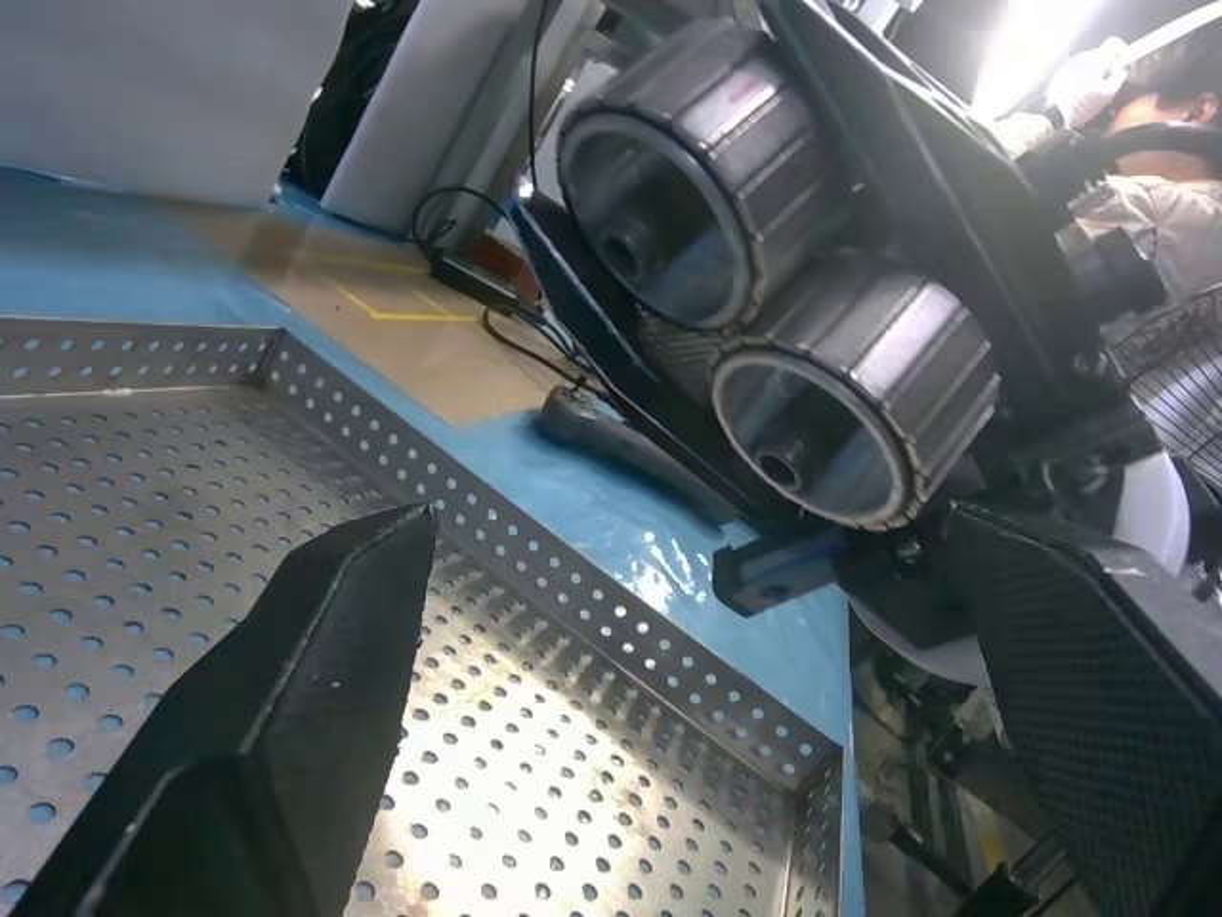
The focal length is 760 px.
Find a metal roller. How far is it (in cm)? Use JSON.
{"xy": [860, 386], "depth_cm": 9.0}
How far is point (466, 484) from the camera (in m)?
0.402
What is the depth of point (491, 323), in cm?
86.1
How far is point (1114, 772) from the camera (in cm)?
6.6
